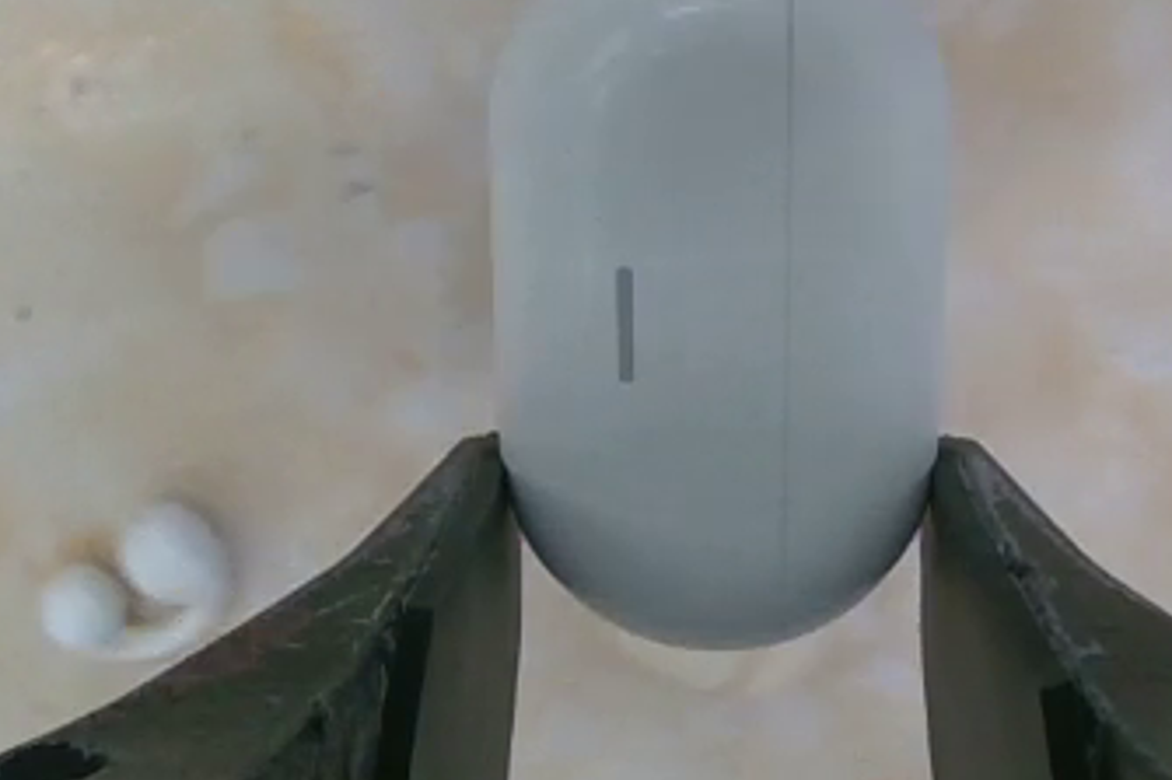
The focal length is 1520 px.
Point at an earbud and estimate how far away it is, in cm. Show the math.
Location: (176, 564)
Endpoints: (71, 649), (223, 538)
Span in pixels = √((223 - 71)² + (649 - 538)²) = 188 px
Actual span ≈ 2.7 cm
Distance = focal length · actual span / span in pixels = 1520 · 2.7 / 188 = 21.8 cm
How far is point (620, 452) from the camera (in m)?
0.128
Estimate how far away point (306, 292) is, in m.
0.248
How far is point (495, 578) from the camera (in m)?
0.126
